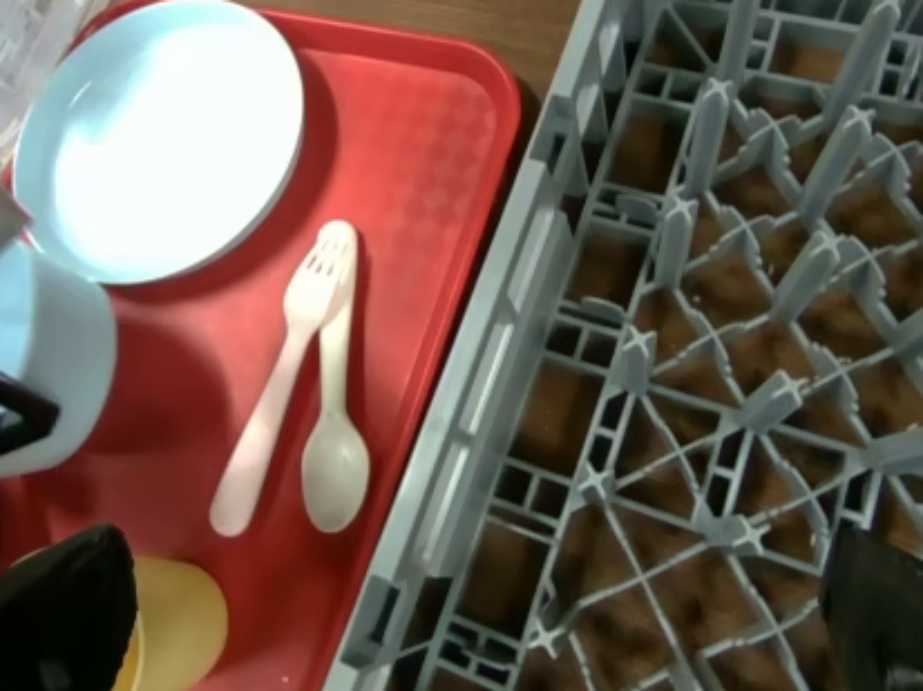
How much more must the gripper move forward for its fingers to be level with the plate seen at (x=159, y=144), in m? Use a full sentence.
The forward distance from the fingertips along the gripper's axis to the plate seen at (x=159, y=144) is 0.359 m.
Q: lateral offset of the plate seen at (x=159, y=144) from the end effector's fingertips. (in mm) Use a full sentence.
The arm's lateral step to align the jaws with the plate seen at (x=159, y=144) is 194 mm left.
